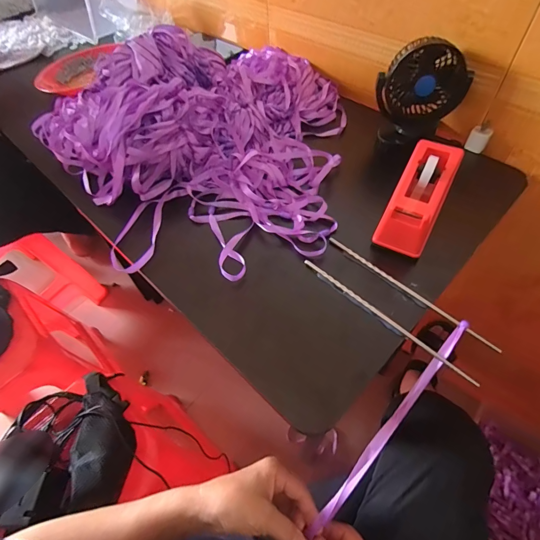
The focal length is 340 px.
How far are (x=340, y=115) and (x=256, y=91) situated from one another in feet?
0.516

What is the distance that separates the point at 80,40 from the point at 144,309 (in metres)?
0.893

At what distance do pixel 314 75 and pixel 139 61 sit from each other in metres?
0.321

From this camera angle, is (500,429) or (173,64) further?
(500,429)

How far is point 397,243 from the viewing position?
1.365 feet

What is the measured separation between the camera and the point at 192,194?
1.653 ft

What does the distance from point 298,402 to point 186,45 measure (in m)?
0.594

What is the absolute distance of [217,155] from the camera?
530 mm

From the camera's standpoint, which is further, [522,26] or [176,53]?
[176,53]

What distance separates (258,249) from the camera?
0.468m

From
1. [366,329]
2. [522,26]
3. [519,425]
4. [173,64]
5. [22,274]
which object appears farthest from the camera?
[22,274]

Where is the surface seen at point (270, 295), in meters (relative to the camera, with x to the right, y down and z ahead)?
(0.001, 0.031, 0.424)

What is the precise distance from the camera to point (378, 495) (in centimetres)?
42.0

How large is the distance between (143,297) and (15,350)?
67.1 cm

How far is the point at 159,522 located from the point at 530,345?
81.2 cm

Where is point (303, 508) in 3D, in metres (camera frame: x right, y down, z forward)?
(0.035, 0.253, 0.366)

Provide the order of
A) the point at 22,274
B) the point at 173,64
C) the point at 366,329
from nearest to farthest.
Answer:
the point at 366,329 → the point at 173,64 → the point at 22,274

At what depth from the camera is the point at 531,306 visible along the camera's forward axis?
2.276ft

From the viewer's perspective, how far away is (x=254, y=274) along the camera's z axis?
0.439 meters

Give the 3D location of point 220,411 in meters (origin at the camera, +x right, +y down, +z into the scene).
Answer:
(-0.157, 0.449, 1.089)

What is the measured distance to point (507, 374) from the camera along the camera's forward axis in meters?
0.833

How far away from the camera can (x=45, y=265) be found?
3.853 ft

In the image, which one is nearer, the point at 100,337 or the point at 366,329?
the point at 366,329
